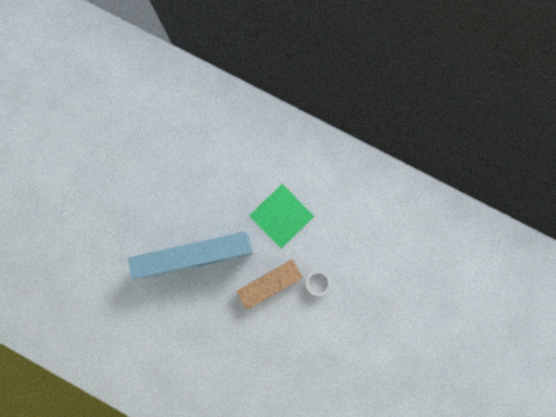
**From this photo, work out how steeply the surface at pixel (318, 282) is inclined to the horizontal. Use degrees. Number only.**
1

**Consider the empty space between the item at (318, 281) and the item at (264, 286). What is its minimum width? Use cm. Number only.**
0.5

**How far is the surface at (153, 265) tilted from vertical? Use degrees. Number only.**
90

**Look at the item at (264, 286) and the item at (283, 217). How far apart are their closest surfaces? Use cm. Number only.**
2.0

